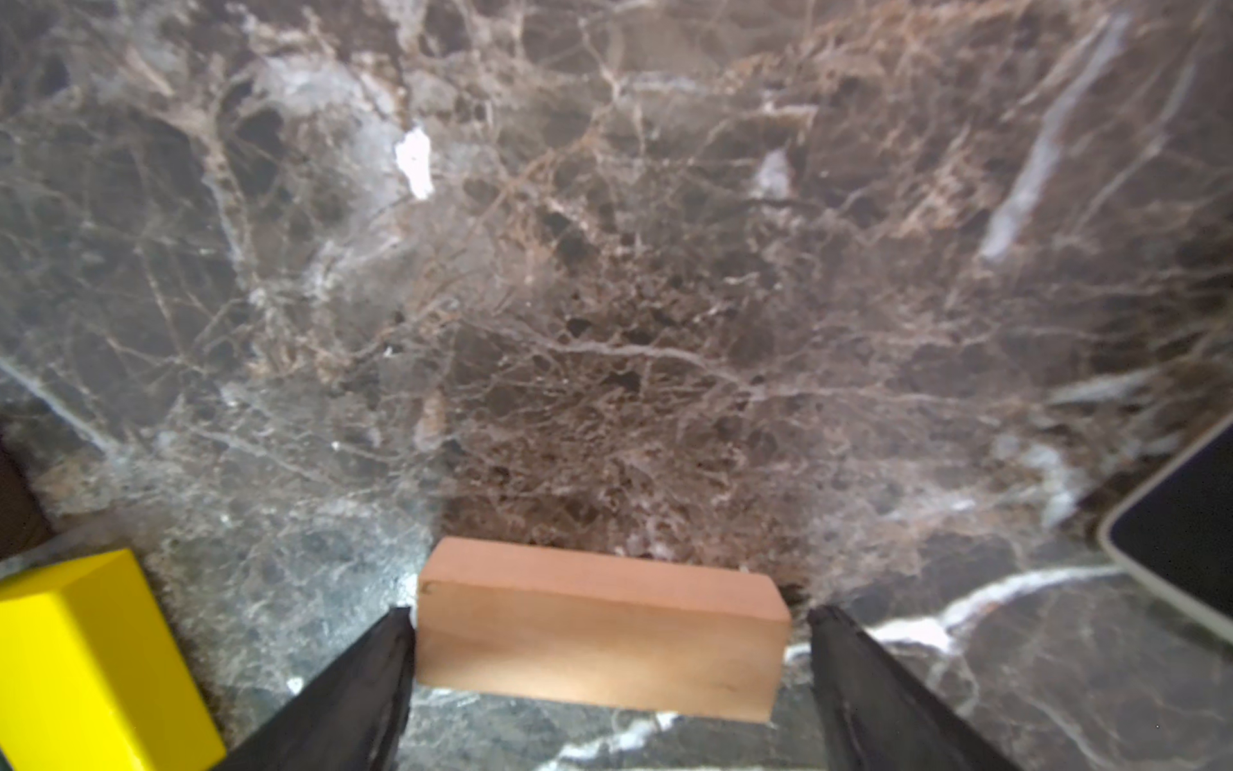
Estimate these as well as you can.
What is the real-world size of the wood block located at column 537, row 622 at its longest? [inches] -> Looks like 2.8in.
